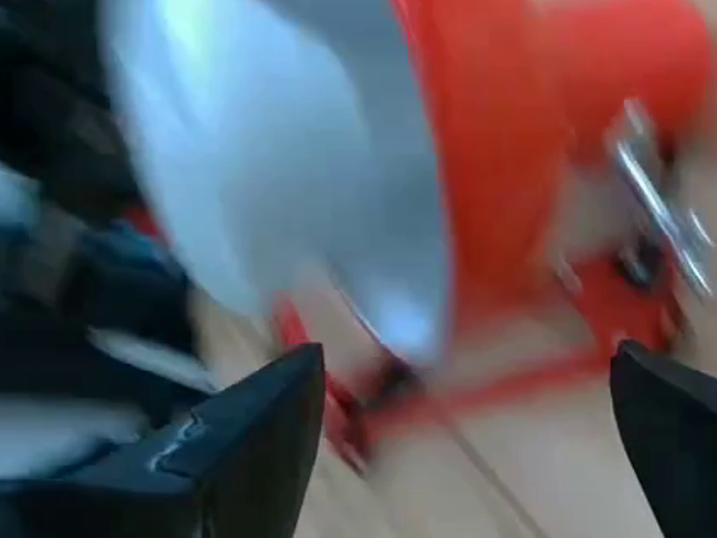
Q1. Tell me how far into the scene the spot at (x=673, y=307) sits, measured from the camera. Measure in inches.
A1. 7.4

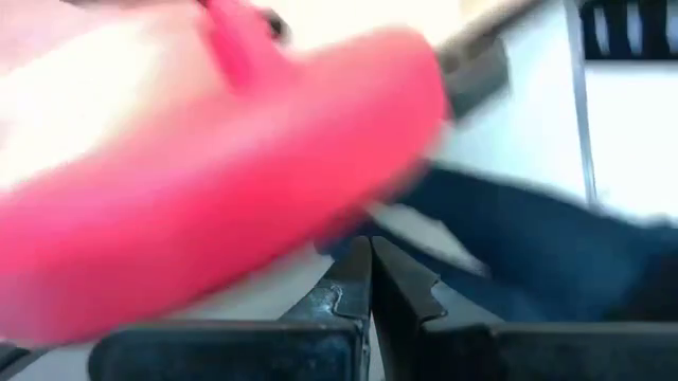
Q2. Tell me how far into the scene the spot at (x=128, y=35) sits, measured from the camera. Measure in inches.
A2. 6.4

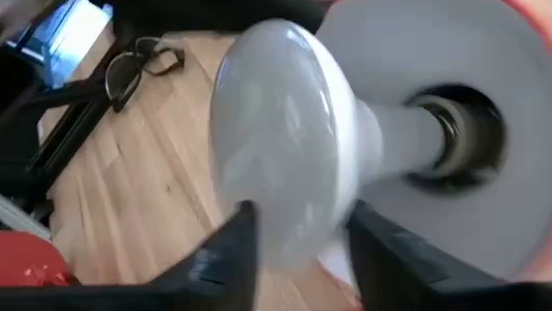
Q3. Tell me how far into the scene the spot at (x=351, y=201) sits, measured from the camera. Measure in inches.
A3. 4.0

